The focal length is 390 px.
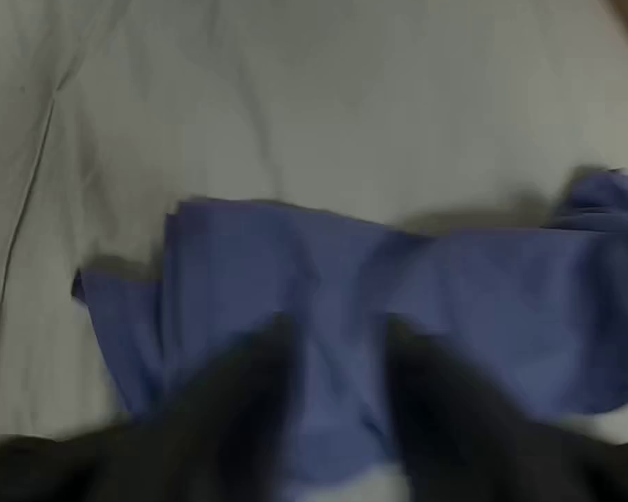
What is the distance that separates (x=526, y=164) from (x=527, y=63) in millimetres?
147

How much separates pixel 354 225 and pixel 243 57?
14.9 cm

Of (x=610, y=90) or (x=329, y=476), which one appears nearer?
(x=329, y=476)

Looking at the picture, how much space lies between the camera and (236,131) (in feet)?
0.823

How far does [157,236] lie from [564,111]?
435 mm

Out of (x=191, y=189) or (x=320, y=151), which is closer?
(x=191, y=189)

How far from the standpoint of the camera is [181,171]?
23.5cm

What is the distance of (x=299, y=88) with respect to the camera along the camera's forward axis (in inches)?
10.71

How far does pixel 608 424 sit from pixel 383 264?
0.306m

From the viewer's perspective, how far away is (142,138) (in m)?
0.231

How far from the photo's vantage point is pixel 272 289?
23.0 cm

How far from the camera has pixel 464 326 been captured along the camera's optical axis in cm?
25.9

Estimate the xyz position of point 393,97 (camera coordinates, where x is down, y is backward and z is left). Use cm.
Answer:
(-12.3, -29.7, -6.5)

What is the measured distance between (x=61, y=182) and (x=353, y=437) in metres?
0.231

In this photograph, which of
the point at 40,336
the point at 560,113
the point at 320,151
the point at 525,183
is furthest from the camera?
the point at 560,113

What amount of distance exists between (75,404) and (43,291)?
2.61 inches

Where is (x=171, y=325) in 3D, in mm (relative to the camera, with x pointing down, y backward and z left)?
(43, -208, 77)

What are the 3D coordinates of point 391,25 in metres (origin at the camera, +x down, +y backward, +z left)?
(-0.206, -0.316, -0.072)

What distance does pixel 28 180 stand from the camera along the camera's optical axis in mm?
203

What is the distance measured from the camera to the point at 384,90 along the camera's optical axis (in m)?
0.295

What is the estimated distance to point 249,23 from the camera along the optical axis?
27.1 cm

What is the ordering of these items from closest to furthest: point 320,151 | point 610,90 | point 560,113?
point 320,151, point 560,113, point 610,90

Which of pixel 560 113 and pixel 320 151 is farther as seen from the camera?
pixel 560 113
